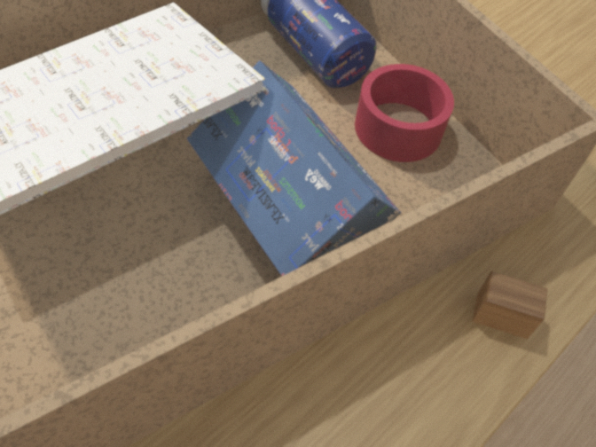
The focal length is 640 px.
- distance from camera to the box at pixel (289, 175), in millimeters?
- approximately 526 millimeters
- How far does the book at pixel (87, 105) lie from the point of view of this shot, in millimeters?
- approximately 536 millimeters
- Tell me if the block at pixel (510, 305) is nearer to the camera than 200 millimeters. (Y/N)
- N
